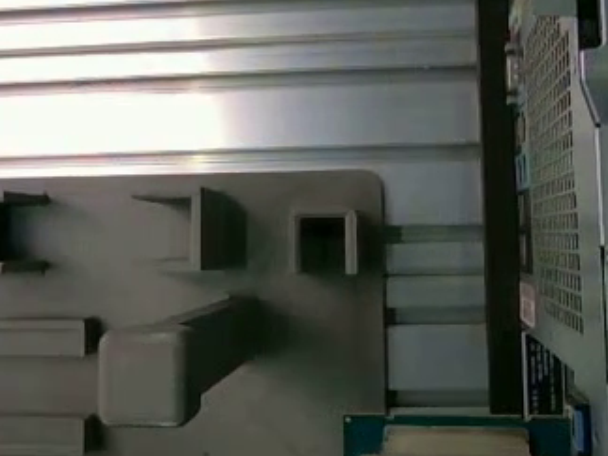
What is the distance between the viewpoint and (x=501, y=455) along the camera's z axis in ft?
0.481

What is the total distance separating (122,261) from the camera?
0.376 meters

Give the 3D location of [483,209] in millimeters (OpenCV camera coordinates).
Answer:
(83, -9, 341)

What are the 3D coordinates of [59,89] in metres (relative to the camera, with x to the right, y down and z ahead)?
(-0.127, -0.073, 0.391)

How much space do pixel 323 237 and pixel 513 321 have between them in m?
0.095

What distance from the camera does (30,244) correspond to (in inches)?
15.15

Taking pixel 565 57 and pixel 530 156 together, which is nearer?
pixel 565 57

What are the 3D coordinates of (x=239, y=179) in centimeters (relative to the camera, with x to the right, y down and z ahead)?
(-3.2, -2.5, 37.1)

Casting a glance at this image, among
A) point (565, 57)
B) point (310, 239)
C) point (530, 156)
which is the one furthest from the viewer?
point (310, 239)

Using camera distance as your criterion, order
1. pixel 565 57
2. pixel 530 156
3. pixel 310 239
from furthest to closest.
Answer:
pixel 310 239 > pixel 530 156 > pixel 565 57

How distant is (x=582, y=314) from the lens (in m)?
0.215

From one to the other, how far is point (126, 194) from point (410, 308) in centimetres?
15.2

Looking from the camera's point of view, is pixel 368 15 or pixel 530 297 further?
pixel 368 15

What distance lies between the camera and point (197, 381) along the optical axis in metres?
0.243

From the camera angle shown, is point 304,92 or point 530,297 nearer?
point 530,297

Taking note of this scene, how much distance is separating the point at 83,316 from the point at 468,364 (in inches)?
7.50

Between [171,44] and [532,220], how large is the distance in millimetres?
202

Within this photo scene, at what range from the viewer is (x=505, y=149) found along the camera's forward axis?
1.101 ft

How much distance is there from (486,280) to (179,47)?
192 mm

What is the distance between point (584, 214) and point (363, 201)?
16.4cm

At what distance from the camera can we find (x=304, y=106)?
0.369 metres

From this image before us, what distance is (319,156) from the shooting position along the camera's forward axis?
0.368 m

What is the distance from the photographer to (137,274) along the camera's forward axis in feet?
1.231
